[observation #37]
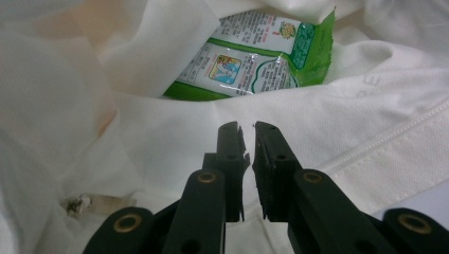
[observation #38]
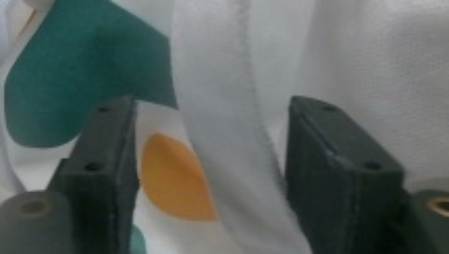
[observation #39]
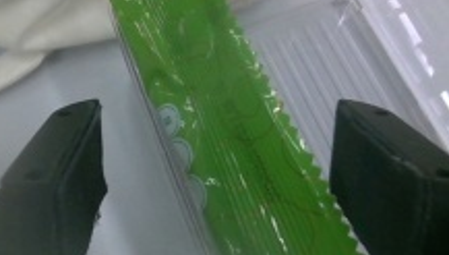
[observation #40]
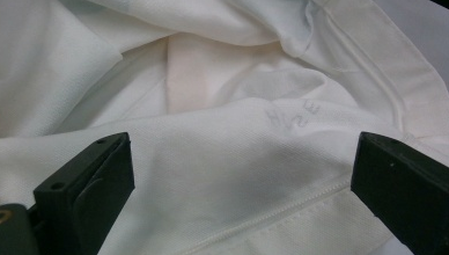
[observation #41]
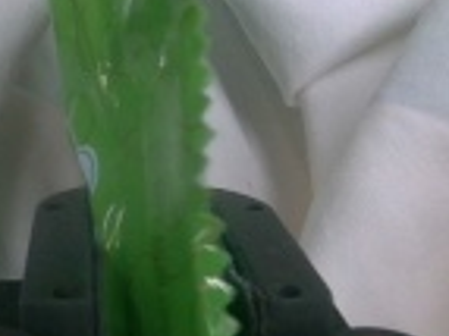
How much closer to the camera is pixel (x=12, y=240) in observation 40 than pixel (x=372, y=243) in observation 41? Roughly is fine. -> 130 millimeters.
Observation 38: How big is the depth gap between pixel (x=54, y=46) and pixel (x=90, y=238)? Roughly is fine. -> 121 millimeters.
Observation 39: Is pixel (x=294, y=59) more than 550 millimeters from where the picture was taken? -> Nope.
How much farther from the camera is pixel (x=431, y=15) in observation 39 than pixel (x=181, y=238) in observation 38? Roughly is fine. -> 63 millimeters.
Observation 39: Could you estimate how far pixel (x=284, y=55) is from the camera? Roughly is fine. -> 274 millimeters.
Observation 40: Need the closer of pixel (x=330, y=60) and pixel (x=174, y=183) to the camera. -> Pixel (x=174, y=183).
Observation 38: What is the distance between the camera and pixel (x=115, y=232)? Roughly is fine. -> 76 millimeters.
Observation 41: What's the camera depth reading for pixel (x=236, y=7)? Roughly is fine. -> 217 millimeters.
